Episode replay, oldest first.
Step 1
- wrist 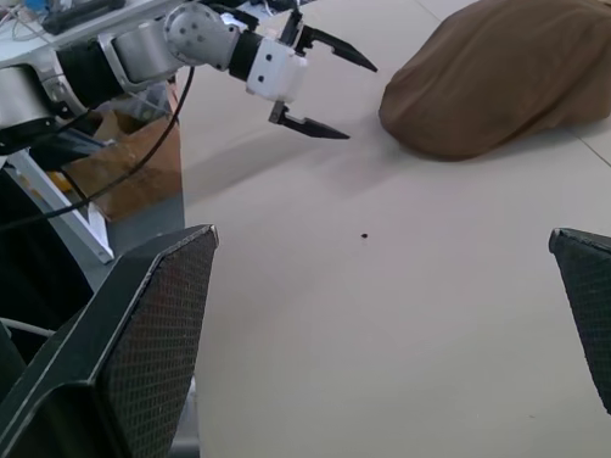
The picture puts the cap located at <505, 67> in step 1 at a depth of 0.429 metres.
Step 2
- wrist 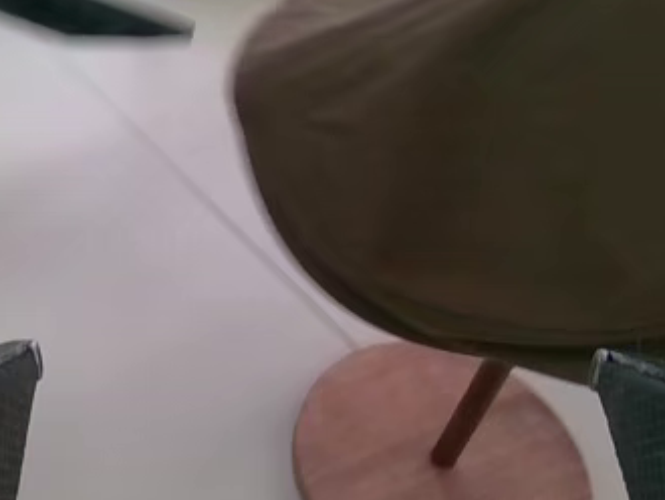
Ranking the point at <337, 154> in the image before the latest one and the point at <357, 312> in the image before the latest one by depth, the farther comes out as the point at <337, 154> in the image before the latest one.
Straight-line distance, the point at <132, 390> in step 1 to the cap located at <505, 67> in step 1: 0.452 metres.
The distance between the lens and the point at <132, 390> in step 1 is 0.065 metres.
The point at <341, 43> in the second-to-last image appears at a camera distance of 0.474 metres.
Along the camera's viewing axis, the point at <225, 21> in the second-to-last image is 0.444 metres out.
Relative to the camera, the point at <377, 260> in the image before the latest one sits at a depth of 0.397 metres.
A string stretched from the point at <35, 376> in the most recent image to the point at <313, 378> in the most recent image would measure 0.307 metres.
